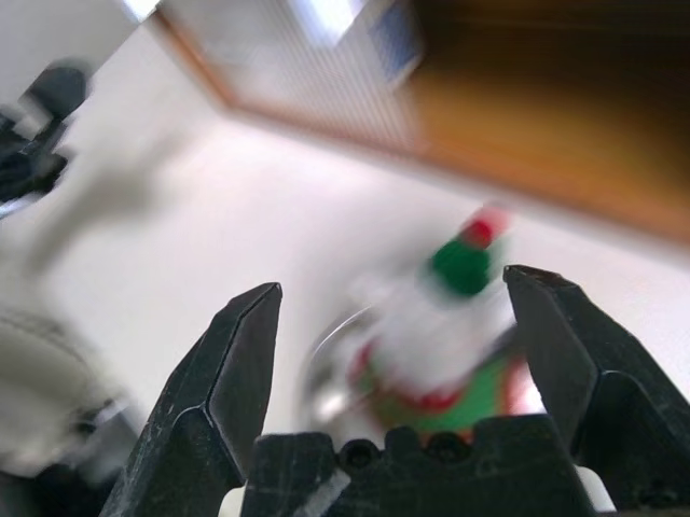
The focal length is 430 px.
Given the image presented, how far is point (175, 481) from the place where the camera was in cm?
6.1

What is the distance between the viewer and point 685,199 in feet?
0.73

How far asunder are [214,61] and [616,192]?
14.01 inches

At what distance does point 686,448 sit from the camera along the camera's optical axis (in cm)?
5.6

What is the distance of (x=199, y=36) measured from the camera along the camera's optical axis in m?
0.38

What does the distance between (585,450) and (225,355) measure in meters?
0.07

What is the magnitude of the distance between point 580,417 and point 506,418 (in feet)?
0.06

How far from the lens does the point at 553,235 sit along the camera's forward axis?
252 mm

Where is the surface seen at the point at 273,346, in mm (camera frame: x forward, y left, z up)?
(102, 16, -21)

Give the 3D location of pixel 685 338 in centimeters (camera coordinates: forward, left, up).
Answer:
(20.3, -16.7, -3.9)

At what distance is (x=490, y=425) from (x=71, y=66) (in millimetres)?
370

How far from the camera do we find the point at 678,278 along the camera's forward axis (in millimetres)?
219

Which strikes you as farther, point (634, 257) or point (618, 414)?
point (634, 257)

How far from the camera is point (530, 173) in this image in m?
0.26

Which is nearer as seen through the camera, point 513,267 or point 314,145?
point 513,267

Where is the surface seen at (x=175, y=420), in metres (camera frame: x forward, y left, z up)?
(0.064, 0.025, -0.025)

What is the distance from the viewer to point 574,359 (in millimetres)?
73

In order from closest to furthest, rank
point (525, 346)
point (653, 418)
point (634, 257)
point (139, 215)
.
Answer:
point (653, 418) < point (525, 346) < point (634, 257) < point (139, 215)

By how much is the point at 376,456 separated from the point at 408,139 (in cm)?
27.4

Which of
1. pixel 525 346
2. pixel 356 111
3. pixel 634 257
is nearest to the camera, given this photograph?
pixel 525 346

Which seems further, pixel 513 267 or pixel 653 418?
pixel 513 267

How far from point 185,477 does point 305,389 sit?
0.18m

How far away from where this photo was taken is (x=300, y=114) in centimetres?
37.9
